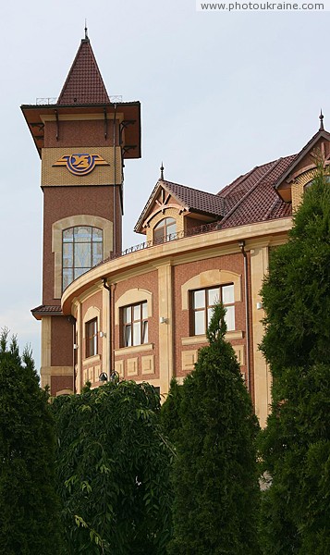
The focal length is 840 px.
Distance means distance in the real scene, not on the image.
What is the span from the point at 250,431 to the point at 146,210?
19.7 metres

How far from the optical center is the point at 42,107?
38656 millimetres

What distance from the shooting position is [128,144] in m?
42.8

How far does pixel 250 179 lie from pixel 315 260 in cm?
2407

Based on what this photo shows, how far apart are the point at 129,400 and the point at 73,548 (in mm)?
2040

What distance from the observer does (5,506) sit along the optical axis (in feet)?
27.7

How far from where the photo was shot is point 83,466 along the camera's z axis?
1038cm

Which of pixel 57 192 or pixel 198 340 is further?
pixel 57 192

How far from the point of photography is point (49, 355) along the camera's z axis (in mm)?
37312

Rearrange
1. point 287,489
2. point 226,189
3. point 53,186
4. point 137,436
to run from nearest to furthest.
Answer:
point 287,489
point 137,436
point 226,189
point 53,186

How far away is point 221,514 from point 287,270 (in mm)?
2630

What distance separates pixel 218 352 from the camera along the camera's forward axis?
9.01 m

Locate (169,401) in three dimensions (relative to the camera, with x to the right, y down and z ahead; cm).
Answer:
(8, 212, 1427)

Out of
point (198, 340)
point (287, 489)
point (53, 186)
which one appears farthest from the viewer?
point (53, 186)

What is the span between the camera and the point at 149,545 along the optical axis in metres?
10.9

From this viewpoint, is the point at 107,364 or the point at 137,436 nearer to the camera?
the point at 137,436

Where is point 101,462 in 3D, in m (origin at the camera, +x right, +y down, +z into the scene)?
(-0.79, 2.29, 10.32)

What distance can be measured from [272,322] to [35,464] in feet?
9.60

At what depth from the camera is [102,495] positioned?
33.6 ft

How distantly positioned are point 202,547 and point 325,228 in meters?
3.47

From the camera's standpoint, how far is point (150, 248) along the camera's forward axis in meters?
25.6

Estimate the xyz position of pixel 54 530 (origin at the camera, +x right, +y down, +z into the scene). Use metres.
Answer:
(-1.15, 2.62, 8.66)
